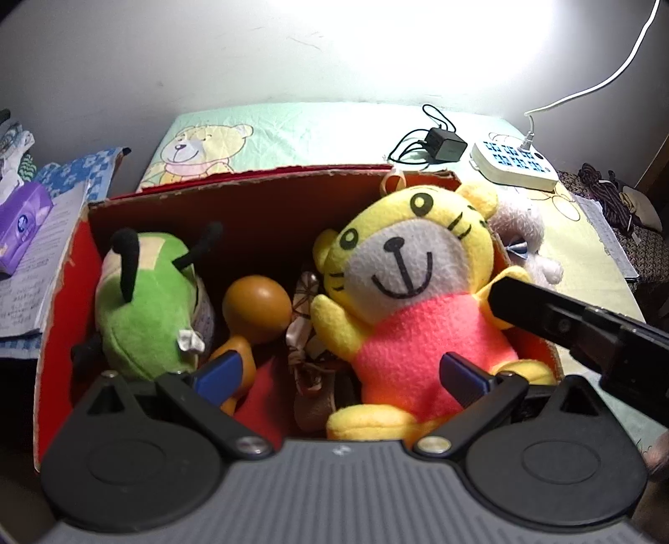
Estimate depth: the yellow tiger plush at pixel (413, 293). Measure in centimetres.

Seen from the camera, the yellow tiger plush at pixel (413, 293) lies at a depth of 17.0 cm.

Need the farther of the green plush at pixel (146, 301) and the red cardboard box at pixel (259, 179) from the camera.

Depth comparison of the green plush at pixel (146, 301) and the red cardboard box at pixel (259, 179): the farther is the red cardboard box.

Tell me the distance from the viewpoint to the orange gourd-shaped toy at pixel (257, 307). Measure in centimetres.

In this image, the depth of the orange gourd-shaped toy at pixel (257, 307) is roughly 22.1 cm.

